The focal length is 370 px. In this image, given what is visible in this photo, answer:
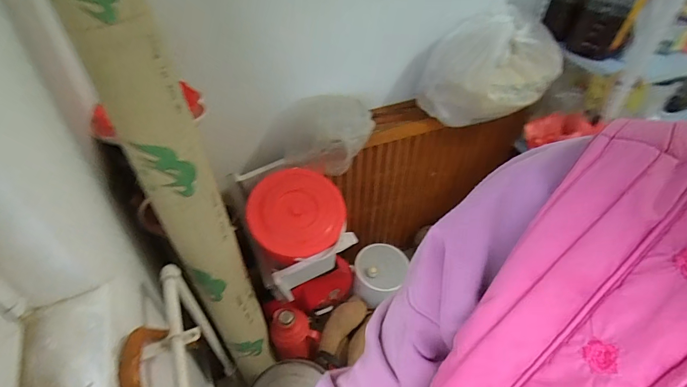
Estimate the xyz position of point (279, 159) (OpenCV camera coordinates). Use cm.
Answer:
(-19.9, -10.7, 113.8)

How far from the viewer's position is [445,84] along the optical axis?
1129 mm

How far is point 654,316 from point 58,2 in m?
0.671

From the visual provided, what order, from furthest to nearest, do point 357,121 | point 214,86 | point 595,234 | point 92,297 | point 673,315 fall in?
point 357,121, point 214,86, point 92,297, point 595,234, point 673,315

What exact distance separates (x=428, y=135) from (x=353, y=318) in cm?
68.3

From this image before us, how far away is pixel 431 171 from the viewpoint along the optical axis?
1367 mm

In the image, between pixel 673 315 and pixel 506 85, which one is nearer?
pixel 673 315

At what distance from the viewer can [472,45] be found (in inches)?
42.26

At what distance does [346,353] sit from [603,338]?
3.836ft

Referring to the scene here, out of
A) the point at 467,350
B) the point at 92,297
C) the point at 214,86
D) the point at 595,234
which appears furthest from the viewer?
the point at 214,86

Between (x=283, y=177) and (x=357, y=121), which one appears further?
(x=357, y=121)

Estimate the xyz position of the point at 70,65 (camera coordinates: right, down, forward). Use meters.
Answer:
(-0.490, -0.230, 0.649)

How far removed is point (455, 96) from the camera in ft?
3.784

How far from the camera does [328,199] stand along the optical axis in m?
0.944

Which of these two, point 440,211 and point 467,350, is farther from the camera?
point 440,211

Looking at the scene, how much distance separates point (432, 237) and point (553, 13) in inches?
52.95

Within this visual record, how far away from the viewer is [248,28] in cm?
76.4

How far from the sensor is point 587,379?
0.466 feet

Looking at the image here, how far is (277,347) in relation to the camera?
1.121m

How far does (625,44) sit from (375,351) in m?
1.361

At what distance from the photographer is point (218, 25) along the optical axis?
0.768 meters

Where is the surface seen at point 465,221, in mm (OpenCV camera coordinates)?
(61, 14, 185)

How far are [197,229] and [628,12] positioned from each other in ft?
4.409
